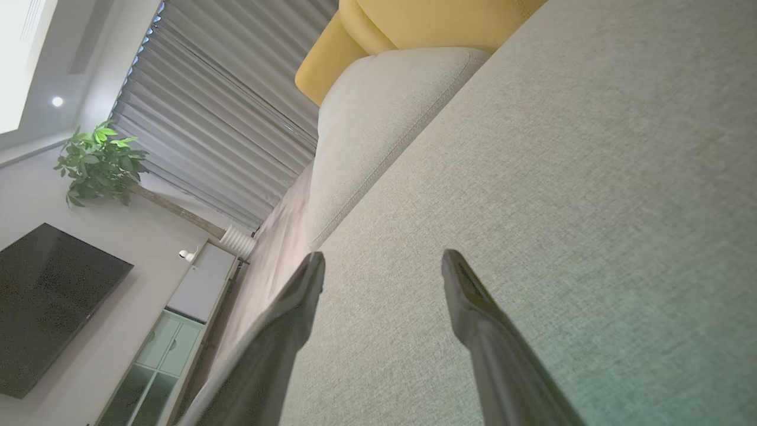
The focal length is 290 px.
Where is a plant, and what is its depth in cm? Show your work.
Position in the image: (97, 163)
Endpoints: (99, 124), (101, 198)
Size in pixels = sqrt((101 - 99)**2 + (198 - 124)**2) = 74 px
Actual size ~ 71.4 cm
Depth = focal length * actual size / size in pixels = 290 * 71.4 / 74 = 279.8 cm
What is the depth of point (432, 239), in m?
0.229
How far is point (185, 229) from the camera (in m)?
3.285
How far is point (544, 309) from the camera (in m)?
0.141
